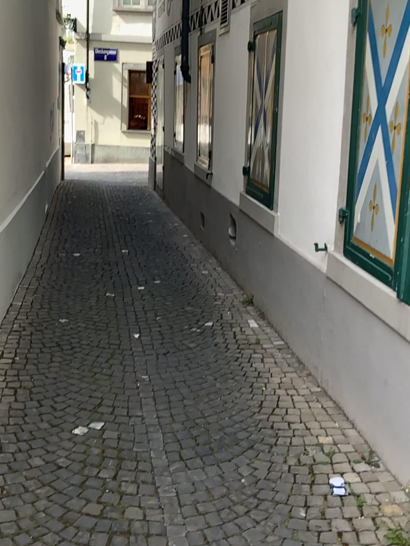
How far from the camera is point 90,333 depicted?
503cm

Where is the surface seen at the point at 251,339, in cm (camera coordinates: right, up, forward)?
(35, -50, 501)

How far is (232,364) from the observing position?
14.9ft

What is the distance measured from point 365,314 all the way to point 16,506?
6.13 ft

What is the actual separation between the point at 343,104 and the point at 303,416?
1746mm

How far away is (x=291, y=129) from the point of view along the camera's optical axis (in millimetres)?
4609

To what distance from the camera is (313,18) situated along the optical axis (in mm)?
4035

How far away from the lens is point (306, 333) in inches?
174

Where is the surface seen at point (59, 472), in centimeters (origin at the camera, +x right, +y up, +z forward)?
(-68, -92, 313)

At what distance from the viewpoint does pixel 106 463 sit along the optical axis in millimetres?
3250

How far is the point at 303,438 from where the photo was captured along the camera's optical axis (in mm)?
3520

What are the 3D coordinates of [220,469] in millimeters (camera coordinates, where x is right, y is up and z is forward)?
(73, -940, 3251)

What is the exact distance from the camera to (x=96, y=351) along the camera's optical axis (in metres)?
4.69

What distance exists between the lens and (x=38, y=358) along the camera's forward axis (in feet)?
14.7

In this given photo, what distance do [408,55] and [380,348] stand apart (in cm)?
137
